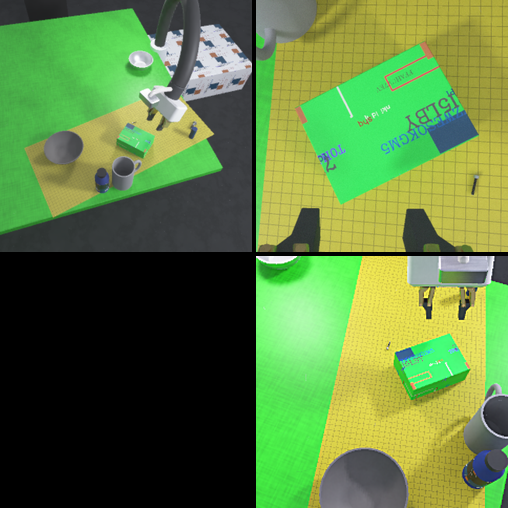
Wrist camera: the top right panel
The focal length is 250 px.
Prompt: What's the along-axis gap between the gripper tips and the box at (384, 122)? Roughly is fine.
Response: The box at (384, 122): 7 cm.

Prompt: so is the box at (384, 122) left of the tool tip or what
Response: no

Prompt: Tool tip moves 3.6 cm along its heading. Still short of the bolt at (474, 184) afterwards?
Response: yes

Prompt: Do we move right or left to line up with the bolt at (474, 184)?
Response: Looks like right.

